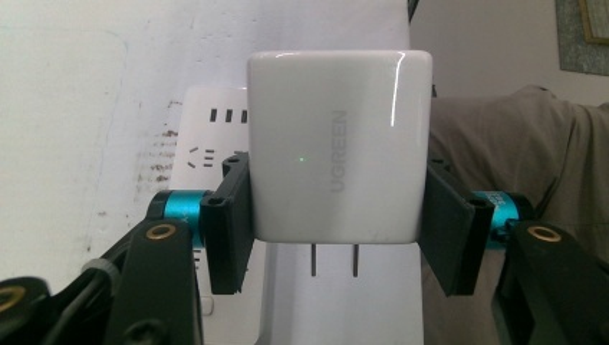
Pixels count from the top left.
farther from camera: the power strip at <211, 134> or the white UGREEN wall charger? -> the power strip
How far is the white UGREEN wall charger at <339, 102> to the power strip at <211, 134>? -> approximately 209 mm
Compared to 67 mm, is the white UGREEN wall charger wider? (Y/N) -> N
